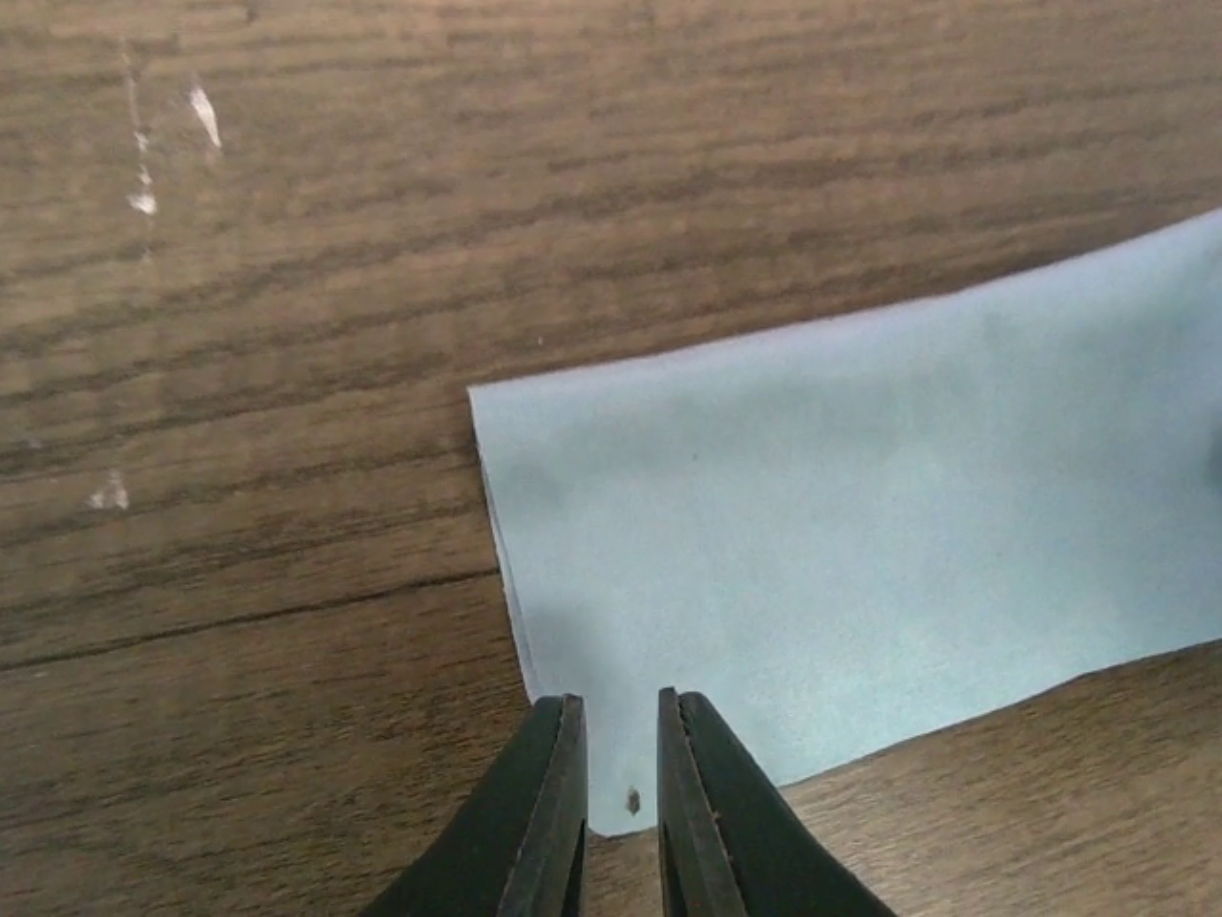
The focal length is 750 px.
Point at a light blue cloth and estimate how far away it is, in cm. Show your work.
Pixel: (867, 526)
Opposite edges: (842, 318), (940, 727)
Apparent size = sqrt((940 - 842)**2 + (727 - 318)**2) = 421 px
Physical size ~ 7.1 cm
Depth = focal length * physical size / apparent size = 750 * 7.1 / 421 = 12.6 cm
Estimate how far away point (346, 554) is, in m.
0.11
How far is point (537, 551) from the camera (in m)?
0.12
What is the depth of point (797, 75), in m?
0.14
